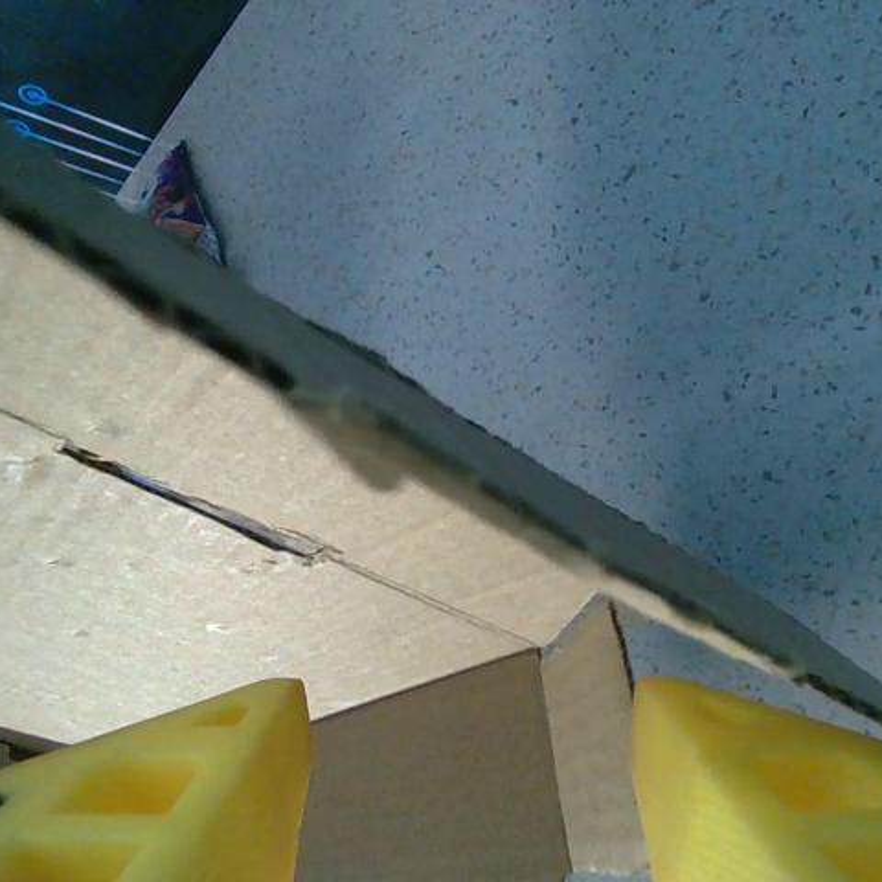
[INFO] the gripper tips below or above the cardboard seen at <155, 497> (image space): below
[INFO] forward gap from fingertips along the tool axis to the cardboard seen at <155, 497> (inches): 0.8
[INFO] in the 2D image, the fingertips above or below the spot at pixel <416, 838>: above
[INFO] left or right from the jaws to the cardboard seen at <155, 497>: left
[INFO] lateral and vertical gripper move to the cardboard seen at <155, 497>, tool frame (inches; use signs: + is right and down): (-1.8, -0.8)
